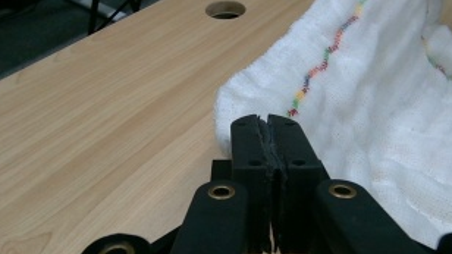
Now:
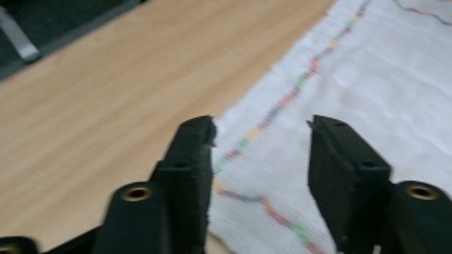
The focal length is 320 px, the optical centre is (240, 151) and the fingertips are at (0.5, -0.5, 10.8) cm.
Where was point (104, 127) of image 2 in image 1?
[69, 130]
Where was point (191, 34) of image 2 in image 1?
[142, 54]
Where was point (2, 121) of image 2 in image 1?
out of view
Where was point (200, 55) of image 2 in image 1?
[152, 70]
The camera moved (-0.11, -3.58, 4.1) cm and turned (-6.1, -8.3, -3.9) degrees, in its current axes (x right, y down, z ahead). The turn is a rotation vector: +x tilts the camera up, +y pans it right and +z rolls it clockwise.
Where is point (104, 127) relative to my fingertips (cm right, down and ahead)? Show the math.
Same point in image 1: (69, 130)
Lens distortion: small
With the camera's turn undone = (69, 130) rotated by (6.1, 8.3, 3.9) degrees = (126, 88)
Shift in y = 88 - 127 = -39 px
Pixels from centre = 88 - 151 = -63 px
Depth = (focal length * move down - pixels from centre * move ahead) / shift = (320 * (-3.58) - (-63) * 4.1) / (-39) = (-1145.6 - (-258.3)) / (-39) = -887.3 / (-39) = 22.8 cm
Right of the camera = (x - centre x) * depth / focal length = (104 - 240) * 22.8 / 320 = -9.7 cm
Down from the camera = (y - centre y) * depth / focal length = (127 - 151) * 22.8 / 320 = -1.7 cm
Offset = (right, down, depth) - fingertips = (-9.7, -1.7, 22.8) - (0.5, -0.5, 10.8) = (-10.2, -1.2, 12.0) cm
Would closing now pinch that exact spot? no
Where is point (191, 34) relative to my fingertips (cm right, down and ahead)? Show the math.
Same point in image 1: (142, 54)
Lens distortion: small
With the camera's turn undone = (142, 54) rotated by (6.1, 8.3, 3.9) degrees = (196, 14)
Shift in y = 14 - 34 = -20 px
Pixels from centre = 14 - 151 = -137 px
Depth = (focal length * move down - pixels from centre * move ahead) / shift = (320 * (-3.58) - (-137) * 4.1) / (-20) = (-1145.6 - (-561.7)) / (-20) = -583.9 / (-20) = 29.2 cm
Right of the camera = (x - centre x) * depth / focal length = (191 - 240) * 29.2 / 320 = -4.5 cm
Down from the camera = (y - centre y) * depth / focal length = (34 - 151) * 29.2 / 320 = -10.7 cm
Offset = (right, down, depth) - fingertips = (-4.5, -10.7, 29.2) - (0.5, -0.5, 10.8) = (-5.0, -10.2, 18.4) cm
Would closing now pinch that exact spot? no
